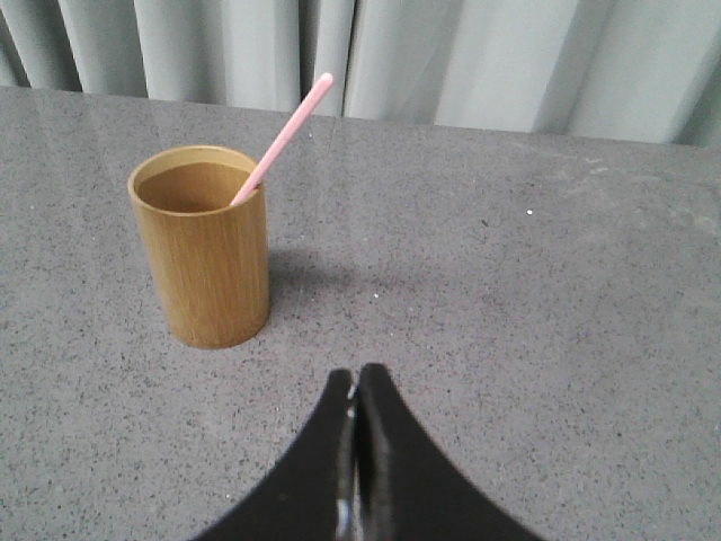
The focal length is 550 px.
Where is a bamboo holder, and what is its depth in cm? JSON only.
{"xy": [206, 247], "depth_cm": 34.3}
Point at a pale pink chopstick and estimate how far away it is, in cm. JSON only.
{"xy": [323, 83], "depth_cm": 29.4}
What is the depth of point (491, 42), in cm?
64.8
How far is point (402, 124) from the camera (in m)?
0.689
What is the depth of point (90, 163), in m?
0.580
